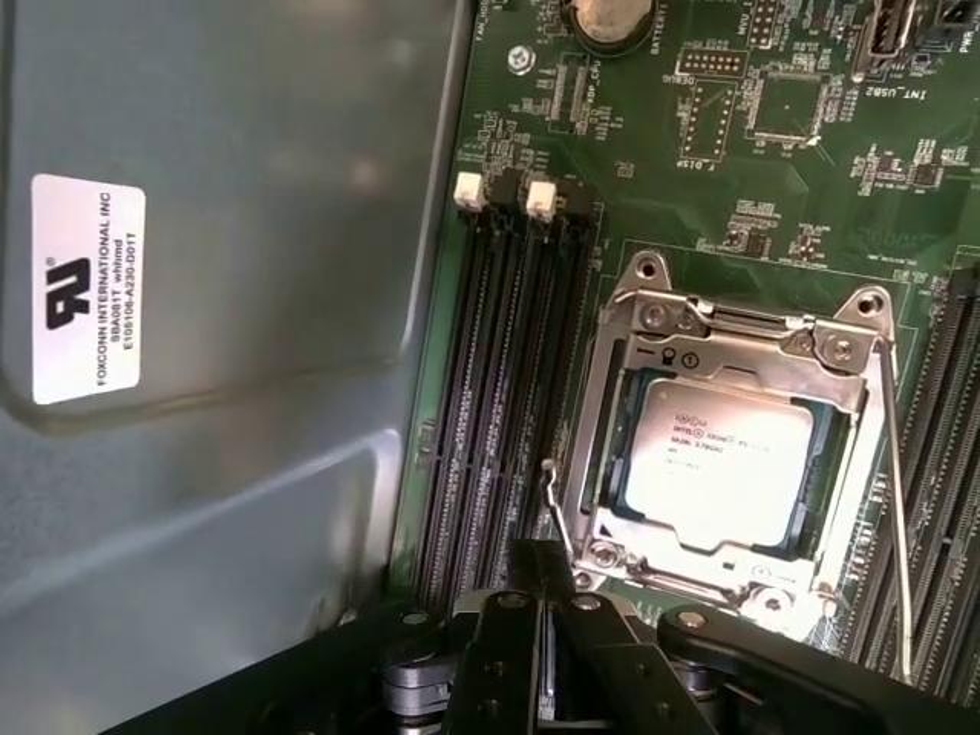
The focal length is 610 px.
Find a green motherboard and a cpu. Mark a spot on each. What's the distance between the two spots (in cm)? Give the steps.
Green motherboard: at (764, 140), depth ≈ 15.5 cm
Cpu: at (715, 464), depth ≈ 15.9 cm
Gap in the image plane ≈ 8.5 cm
Depth gap = 15.9 − 15.5 = 0.4 cm
Total distance = √(gap in the image plane² + depth gap²) = √(8.5² + 0.4²) = 8.5 cm
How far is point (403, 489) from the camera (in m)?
0.197
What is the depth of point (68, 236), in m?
0.079
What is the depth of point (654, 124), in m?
0.162
